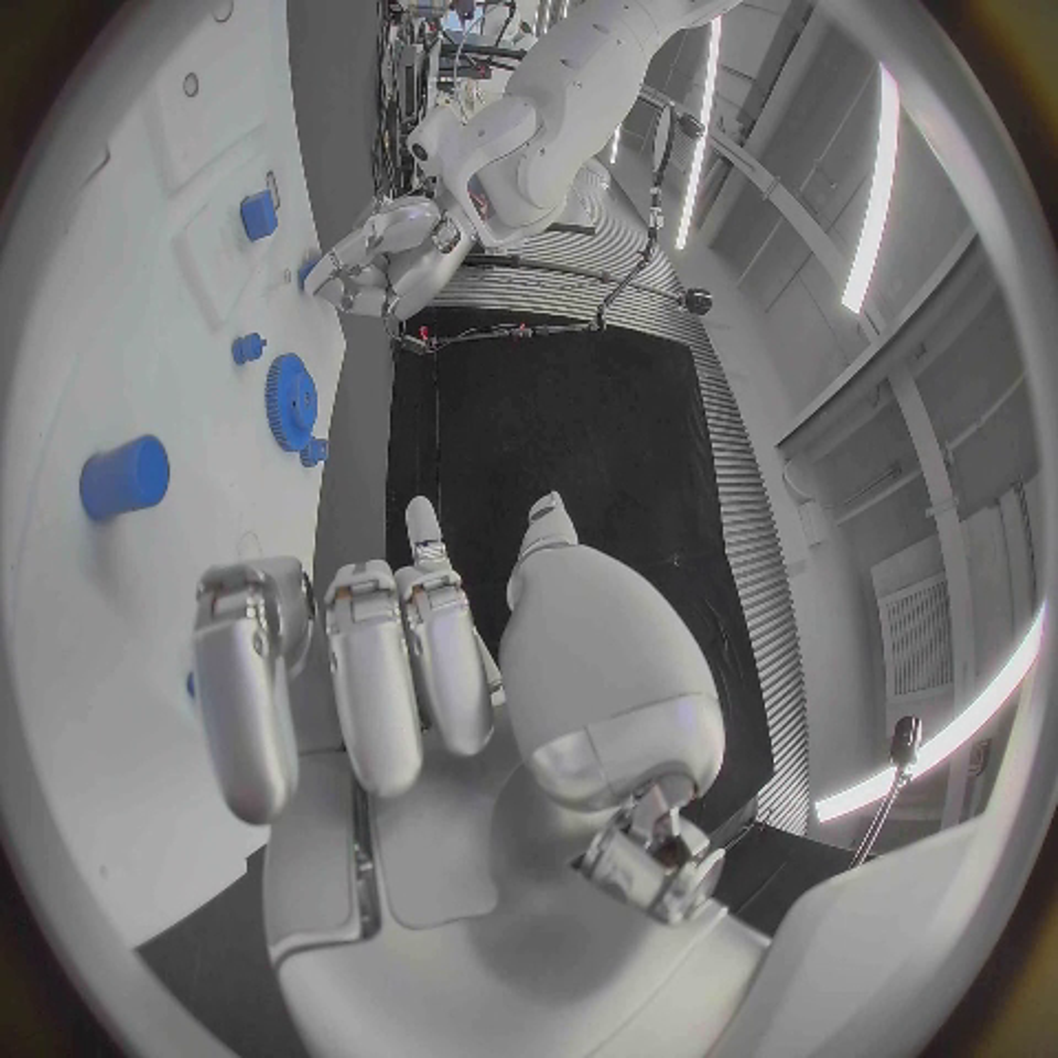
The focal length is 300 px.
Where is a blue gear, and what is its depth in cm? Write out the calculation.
Position in the image: (287, 391)
Opposite edges: (290, 353), (290, 450)
Size in the image = 450 - 353 = 97 px
True size ≈ 5.9 cm
Depth = focal length · true size / size in the image = 300 · 5.9 / 97 = 18.2 cm
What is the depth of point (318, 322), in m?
0.224
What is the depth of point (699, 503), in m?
1.109
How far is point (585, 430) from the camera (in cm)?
100.4
